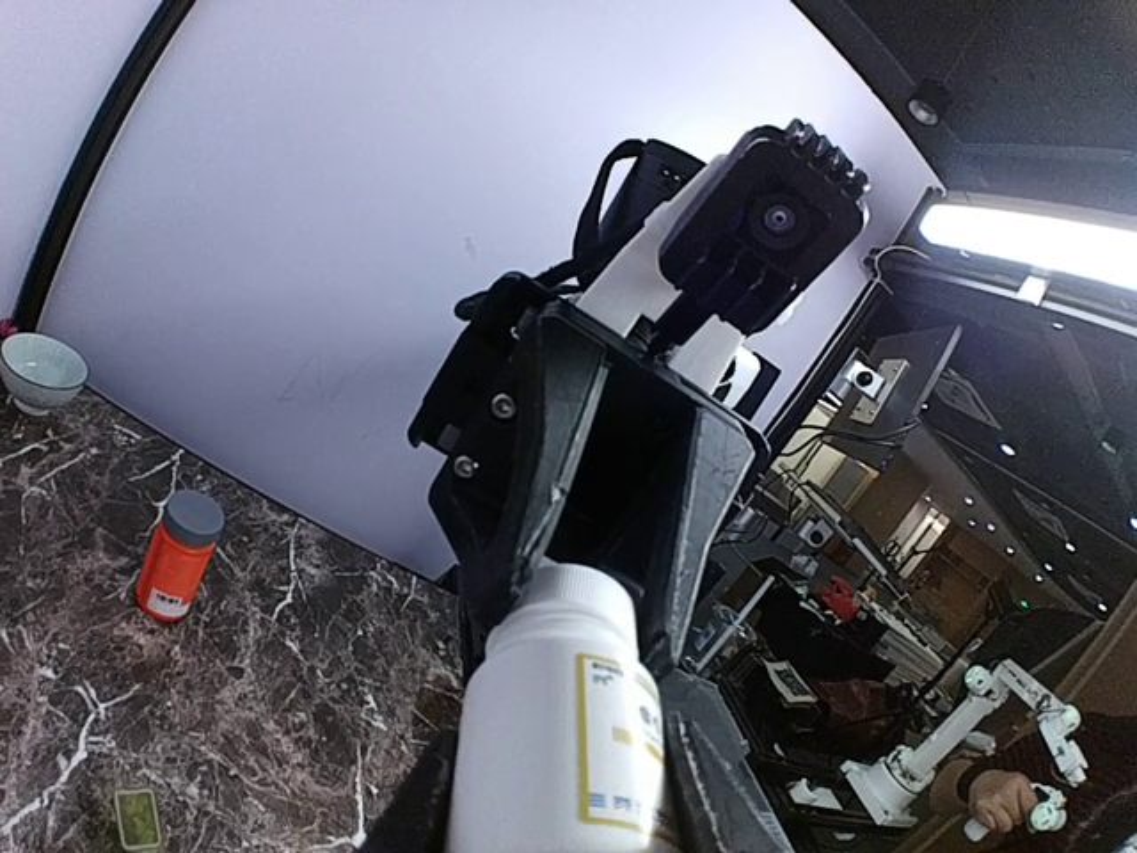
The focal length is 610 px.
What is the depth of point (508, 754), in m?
0.07
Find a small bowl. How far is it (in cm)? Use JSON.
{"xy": [32, 372], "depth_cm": 49.8}
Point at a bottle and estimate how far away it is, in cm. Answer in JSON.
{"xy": [558, 772], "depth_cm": 6.9}
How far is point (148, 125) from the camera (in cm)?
57.8
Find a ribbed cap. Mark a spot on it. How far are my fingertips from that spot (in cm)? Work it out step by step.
Where the fingertips would meet: at (568, 752), depth ≈ 9.2 cm
Ribbed cap: at (574, 585), depth ≈ 10.7 cm
Ahead = object depth − fingertip depth = 10.7 − 9.2 = 1.5 cm
Right of the fingertips ≈ 0.1 cm
Down from the fingertips ≈ -2.6 cm
Straight-line distance = √(ahead² + right² + down²) = √(1.5² + 0.1² + (-2.6)²) = 3.0 cm
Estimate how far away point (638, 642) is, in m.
0.12
